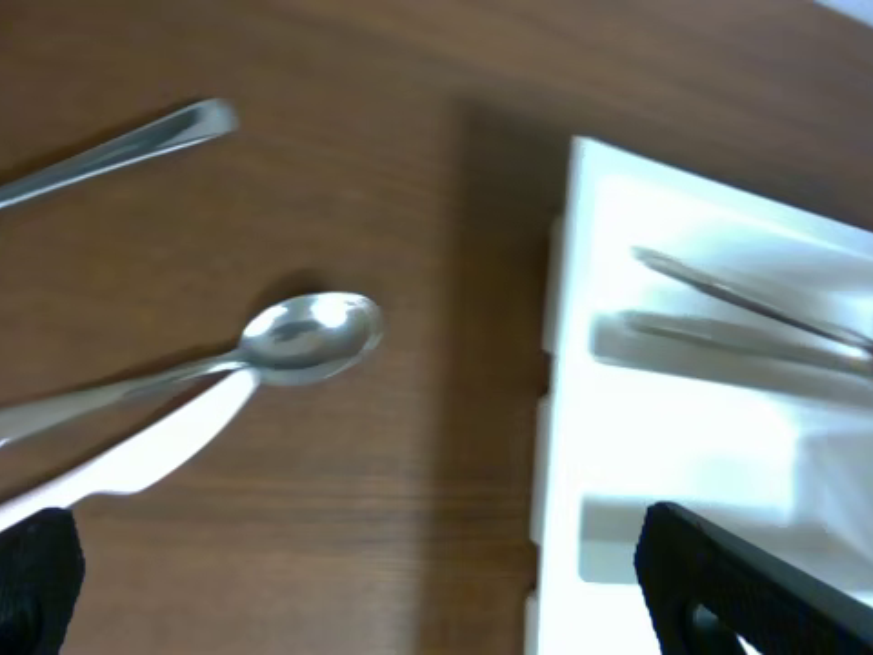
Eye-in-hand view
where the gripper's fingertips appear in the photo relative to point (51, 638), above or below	above
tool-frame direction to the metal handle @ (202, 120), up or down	up
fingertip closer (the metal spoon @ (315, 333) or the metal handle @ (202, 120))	the metal spoon
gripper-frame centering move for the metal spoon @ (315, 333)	left: 23 mm, then down: 56 mm
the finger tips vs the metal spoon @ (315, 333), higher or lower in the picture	lower
